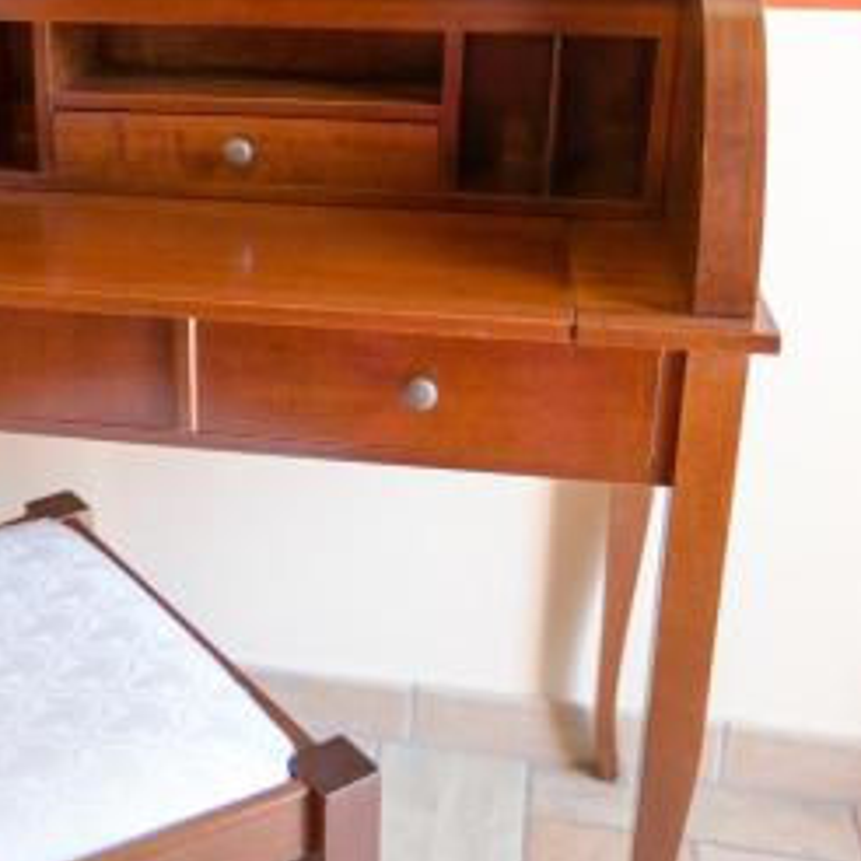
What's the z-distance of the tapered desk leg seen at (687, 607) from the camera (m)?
about 1.59 metres

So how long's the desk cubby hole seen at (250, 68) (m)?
about 0.36 metres

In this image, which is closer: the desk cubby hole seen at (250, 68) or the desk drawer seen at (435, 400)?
the desk drawer

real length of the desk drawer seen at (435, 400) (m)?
about 0.37 metres

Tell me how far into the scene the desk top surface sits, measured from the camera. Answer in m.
about 1.66 metres

